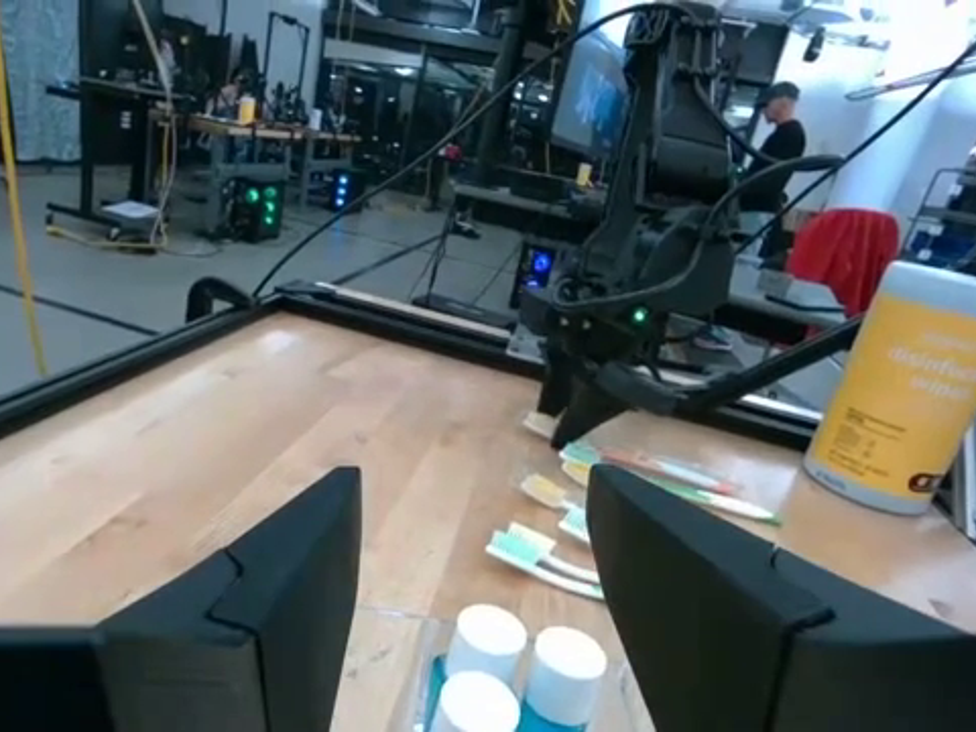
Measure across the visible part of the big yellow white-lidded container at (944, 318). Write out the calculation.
True size ~ 21.1 cm
Edges: (855, 498), (966, 275)
Apparent size = sqrt((966 - 855)**2 + (498 - 275)**2) = 249 px
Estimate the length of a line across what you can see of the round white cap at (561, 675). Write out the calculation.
True size ~ 2.2 cm
Edges: (531, 669), (601, 684)
Apparent size = sqrt((601 - 531)**2 + (684 - 669)**2) = 72 px
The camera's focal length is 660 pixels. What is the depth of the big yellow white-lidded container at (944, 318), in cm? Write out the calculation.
Depth = focal length * true size / apparent size = 660 * 21.1 / 249 = 55.9 cm
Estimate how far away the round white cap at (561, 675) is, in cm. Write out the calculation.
Depth = focal length * true size / apparent size = 660 * 2.2 / 72 = 20.2 cm
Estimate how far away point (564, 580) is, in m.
0.40
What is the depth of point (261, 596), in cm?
6.4
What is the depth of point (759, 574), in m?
0.07
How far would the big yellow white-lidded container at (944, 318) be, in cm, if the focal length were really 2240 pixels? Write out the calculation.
Depth = focal length * true size / apparent size = 2240 * 21.1 / 249 = 189.8 cm
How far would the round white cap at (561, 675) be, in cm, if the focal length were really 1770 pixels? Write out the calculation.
Depth = focal length * true size / apparent size = 1770 * 2.2 / 72 = 54.1 cm
